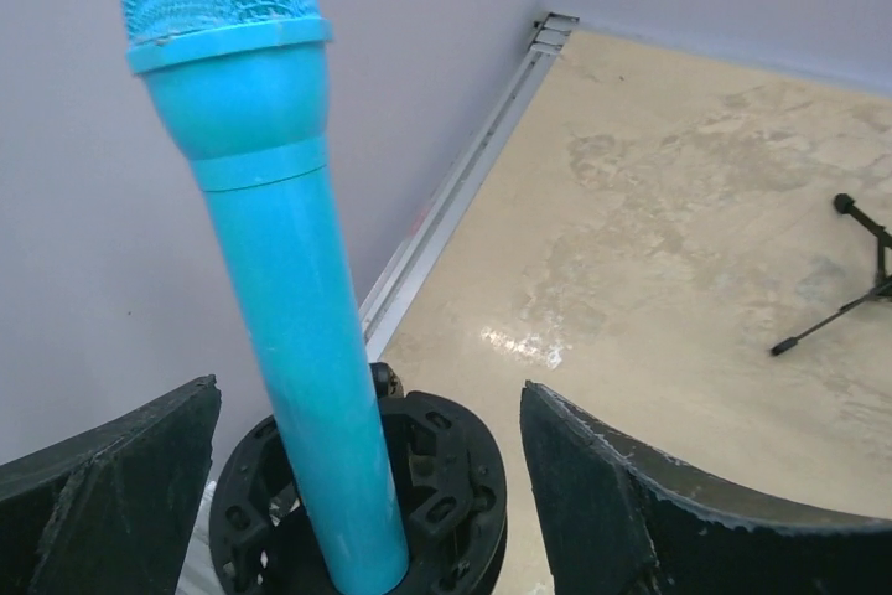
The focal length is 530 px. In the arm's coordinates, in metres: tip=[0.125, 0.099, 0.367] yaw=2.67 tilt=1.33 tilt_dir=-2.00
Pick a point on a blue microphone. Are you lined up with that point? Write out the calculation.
Blue microphone: at (288, 285)
Going straight down, the gripper lands at: (379, 401)
Gap right in the image ≈ -0.017 m
Gap up in the image ≈ 0.020 m
Image right, in the arm's axes = (cos(yaw), sin(yaw)) = (cos(2.67), sin(2.67)) = (-0.891, 0.454)
Image up, in the arm's axes = (-sin(yaw), cos(yaw)) = (-0.454, -0.891)
Move = gap right * image right + gap up * image up = -0.017 * (-0.891, 0.454) + 0.020 * (-0.454, -0.891) = (0.006, -0.026) m
Target = tip + move = (0.125, 0.099) + (0.006, -0.026) = (0.131, 0.073) m
Distance to move = sqrt(0.006^2 + (-0.026)^2) = 0.027 m
Lined up (within 0.02 m)? 0.027 >= 0.02, so no
